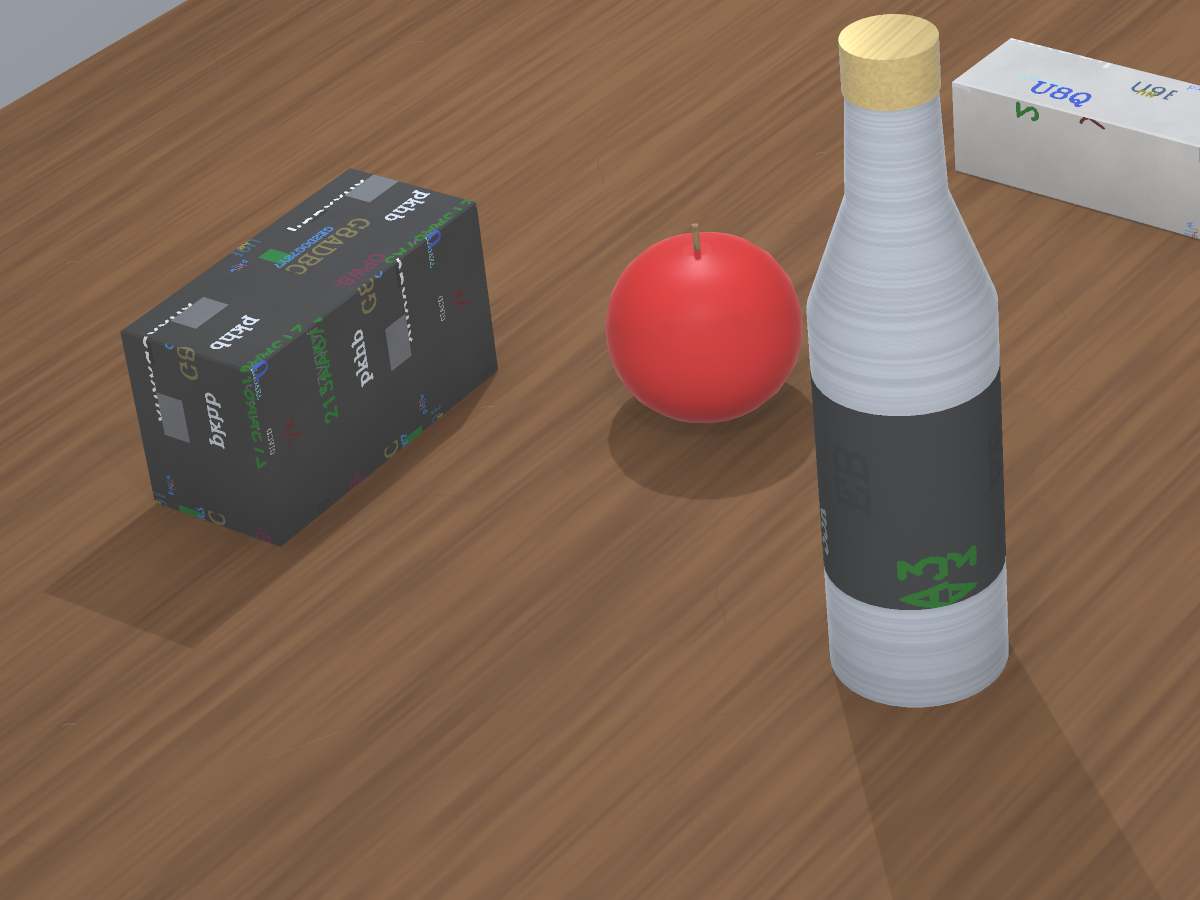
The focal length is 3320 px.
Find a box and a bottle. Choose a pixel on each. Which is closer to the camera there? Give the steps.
Box: pixel (311, 354), depth ~ 119.1 cm
Bottle: pixel (906, 395), depth ~ 102.7 cm
Depths: 102.7 < 119.1
Closer: bottle
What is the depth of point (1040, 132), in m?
1.351
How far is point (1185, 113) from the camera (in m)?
1.325
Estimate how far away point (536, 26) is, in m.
1.541
